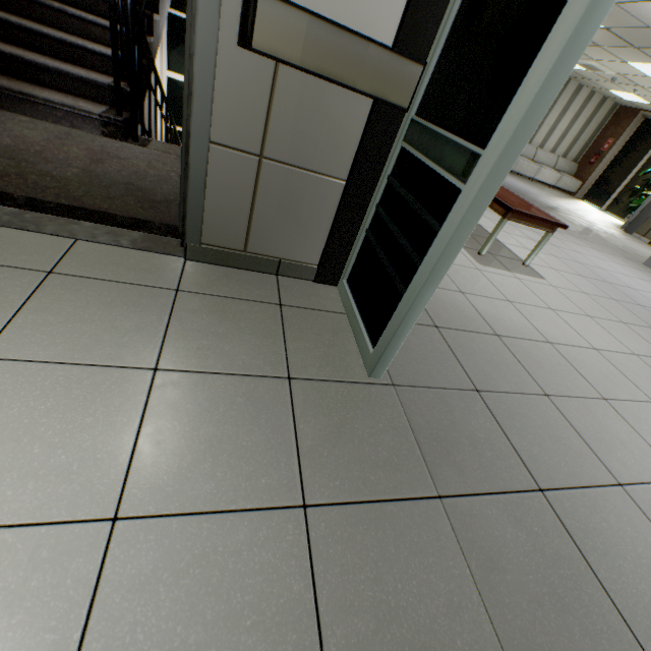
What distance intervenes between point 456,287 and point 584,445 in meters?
1.37

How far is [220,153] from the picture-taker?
1.47 meters

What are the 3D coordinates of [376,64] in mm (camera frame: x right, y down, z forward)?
(208, -1056, 1317)

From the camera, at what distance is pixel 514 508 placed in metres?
1.21

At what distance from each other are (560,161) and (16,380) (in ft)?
58.8

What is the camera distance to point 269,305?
66.4 inches

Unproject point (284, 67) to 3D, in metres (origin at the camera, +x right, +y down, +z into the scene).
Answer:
(-0.17, -1.04, 1.31)

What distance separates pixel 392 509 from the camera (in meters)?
1.07

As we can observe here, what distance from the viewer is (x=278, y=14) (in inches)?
46.1

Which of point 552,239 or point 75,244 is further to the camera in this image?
point 552,239

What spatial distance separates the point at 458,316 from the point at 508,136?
1475 millimetres

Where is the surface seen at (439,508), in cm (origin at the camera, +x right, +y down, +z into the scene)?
(39, 63, 112)

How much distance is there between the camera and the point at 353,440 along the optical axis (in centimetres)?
122

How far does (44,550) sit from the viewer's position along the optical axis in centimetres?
74

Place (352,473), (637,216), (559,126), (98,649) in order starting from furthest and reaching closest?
(559,126) → (637,216) → (352,473) → (98,649)

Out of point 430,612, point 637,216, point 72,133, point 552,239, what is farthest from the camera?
point 637,216

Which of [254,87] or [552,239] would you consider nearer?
[254,87]

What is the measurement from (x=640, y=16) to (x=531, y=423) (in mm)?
8408

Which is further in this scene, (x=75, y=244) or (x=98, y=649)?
(x=75, y=244)

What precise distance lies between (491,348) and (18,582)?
2.22 meters

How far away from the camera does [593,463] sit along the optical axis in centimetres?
153

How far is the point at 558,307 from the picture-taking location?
300 cm

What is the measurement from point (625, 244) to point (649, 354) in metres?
6.72
